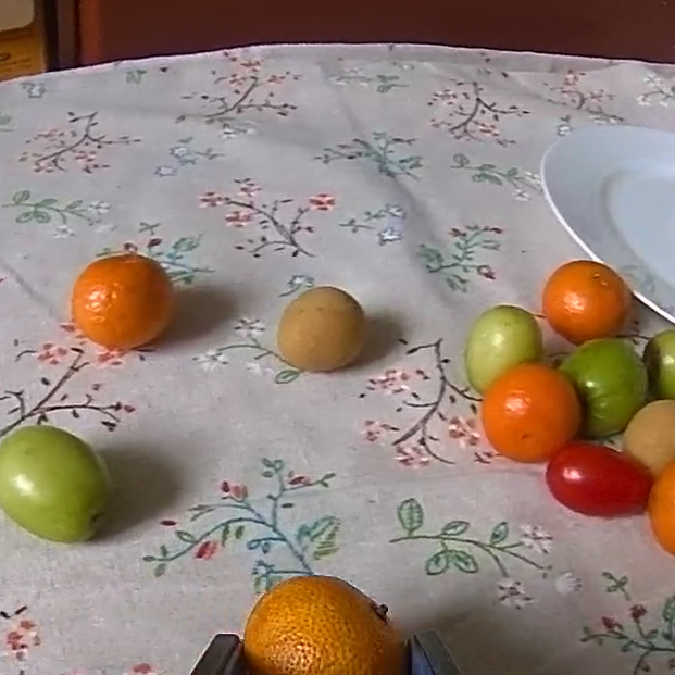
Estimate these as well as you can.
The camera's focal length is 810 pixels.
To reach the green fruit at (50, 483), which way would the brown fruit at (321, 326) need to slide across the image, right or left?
left

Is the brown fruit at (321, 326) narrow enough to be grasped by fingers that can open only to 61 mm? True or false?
true

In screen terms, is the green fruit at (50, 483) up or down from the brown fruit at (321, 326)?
down

